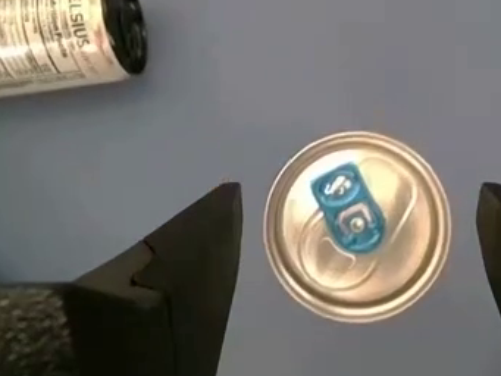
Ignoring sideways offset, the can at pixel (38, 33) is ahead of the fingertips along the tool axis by 12.0 cm.
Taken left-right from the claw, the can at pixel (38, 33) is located 14.0 cm left.
